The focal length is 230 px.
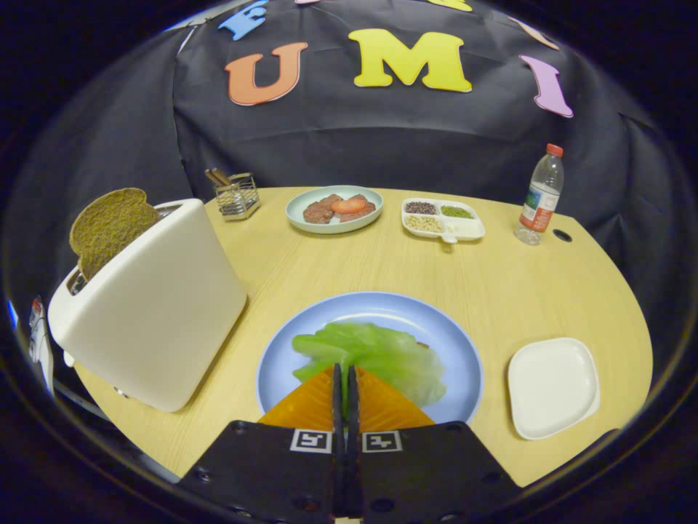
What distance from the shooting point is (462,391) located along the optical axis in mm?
159

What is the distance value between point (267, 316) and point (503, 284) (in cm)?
33.7

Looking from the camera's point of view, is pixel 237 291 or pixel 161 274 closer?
pixel 161 274

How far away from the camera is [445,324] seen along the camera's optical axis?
8.45 inches

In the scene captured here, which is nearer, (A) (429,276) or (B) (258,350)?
(B) (258,350)

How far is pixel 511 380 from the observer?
16.3 centimetres

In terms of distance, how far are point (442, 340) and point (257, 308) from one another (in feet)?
0.75

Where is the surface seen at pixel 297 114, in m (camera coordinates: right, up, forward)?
(-0.172, 0.554, 0.605)

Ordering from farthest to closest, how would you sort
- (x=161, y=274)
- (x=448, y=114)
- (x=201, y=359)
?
(x=448, y=114) > (x=201, y=359) > (x=161, y=274)

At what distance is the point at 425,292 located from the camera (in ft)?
0.97

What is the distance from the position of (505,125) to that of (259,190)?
0.85m

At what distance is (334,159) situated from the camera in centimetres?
69.1

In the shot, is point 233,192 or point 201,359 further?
point 233,192

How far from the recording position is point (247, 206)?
1.667 ft

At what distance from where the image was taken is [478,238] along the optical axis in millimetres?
401

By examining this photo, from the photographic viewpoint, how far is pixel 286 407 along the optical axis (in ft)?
0.28

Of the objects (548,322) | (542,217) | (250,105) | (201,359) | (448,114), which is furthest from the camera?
(250,105)

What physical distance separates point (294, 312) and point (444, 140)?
0.68 m

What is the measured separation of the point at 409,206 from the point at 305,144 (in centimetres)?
45.0

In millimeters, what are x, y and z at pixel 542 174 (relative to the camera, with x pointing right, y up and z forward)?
(346, 185, 279)

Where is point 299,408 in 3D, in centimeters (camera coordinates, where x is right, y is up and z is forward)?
(-2.3, -7.6, 8.5)

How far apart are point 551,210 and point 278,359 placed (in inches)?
20.13

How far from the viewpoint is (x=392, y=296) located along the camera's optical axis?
250 mm
